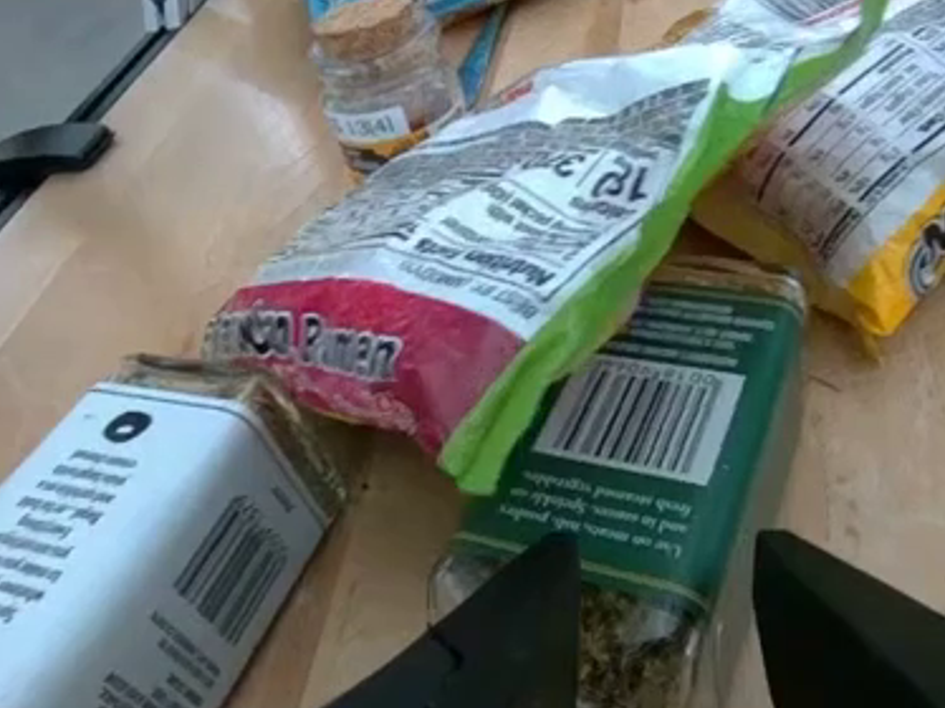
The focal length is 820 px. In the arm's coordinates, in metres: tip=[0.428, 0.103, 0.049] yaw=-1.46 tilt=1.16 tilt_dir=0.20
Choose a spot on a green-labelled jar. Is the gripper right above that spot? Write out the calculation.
Green-labelled jar: pixel (643, 479)
Where the gripper would land: (669, 581)
Offset right in the image: about -0.002 m
Offset up in the image: about 0.016 m
Image right, in the arm's axes = (cos(yaw), sin(yaw)) = (cos(-1.46), sin(-1.46)) = (0.111, -0.994)
Image up, in the arm's axes = (-sin(yaw), cos(yaw)) = (0.994, 0.111)
Move = offset right * image right + offset up * image up = -0.002 * (0.111, -0.994) + 0.016 * (0.994, 0.111) = (0.016, 0.004) m
Goal = tip + move = (0.428, 0.103) + (0.016, 0.004) = (0.444, 0.107) m
Distance to move = sqrt(0.016^2 + 0.004^2) = 0.016 m
Lined up (within 0.02 m)? 0.016 < 0.02, so yes
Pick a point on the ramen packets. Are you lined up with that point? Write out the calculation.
Ramen packets: pixel (481, 241)
Where the gripper would land: (669, 581)
Offset right in the image: about -0.022 m
Offset up in the image: about 0.047 m
Image right, in the arm's axes = (cos(yaw), sin(yaw)) = (cos(-1.46), sin(-1.46)) = (0.111, -0.994)
Image up, in the arm's axes = (-sin(yaw), cos(yaw)) = (0.994, 0.111)
Move = offset right * image right + offset up * image up = -0.022 * (0.111, -0.994) + 0.047 * (0.994, 0.111) = (0.044, 0.027) m
Goal = tip + move = (0.428, 0.103) + (0.044, 0.027) = (0.472, 0.130) m
Distance to move = sqrt(0.044^2 + 0.027^2) = 0.052 m
Lined up (within 0.02 m)? 0.052 >= 0.02, so no
